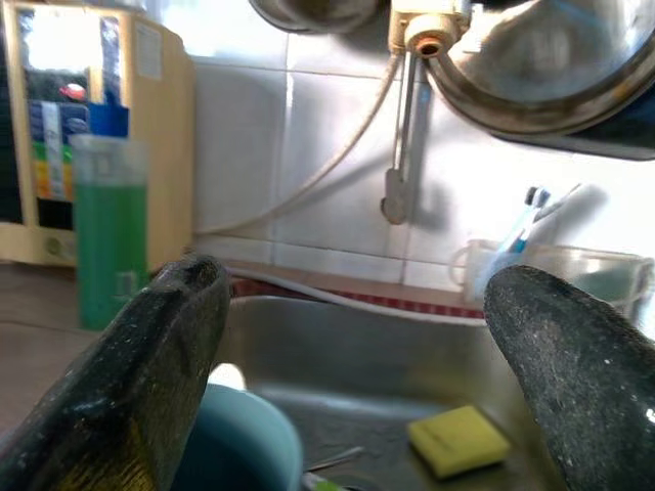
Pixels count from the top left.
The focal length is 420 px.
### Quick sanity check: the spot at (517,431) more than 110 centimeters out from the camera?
Nope.

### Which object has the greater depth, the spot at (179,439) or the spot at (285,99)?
spot at (285,99)

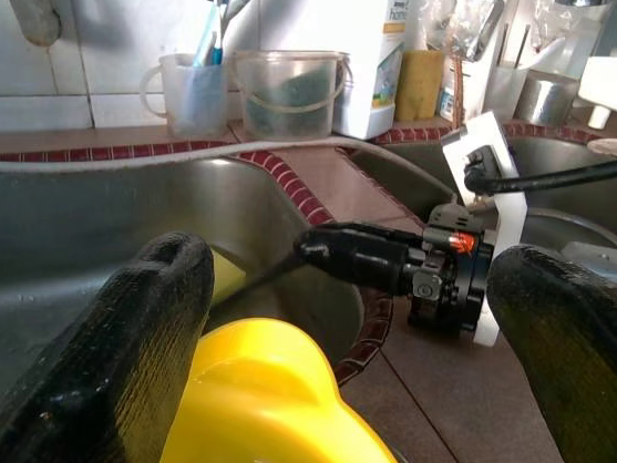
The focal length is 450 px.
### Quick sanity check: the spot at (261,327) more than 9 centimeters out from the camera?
Yep.

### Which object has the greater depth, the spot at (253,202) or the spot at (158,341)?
spot at (253,202)

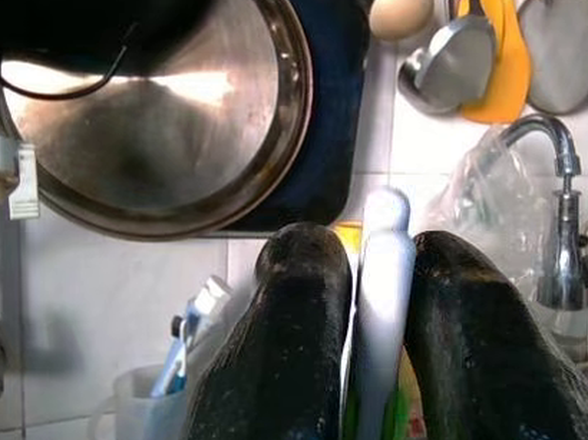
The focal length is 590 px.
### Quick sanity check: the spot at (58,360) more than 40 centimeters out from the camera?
Yep.

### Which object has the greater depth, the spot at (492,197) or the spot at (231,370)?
spot at (492,197)

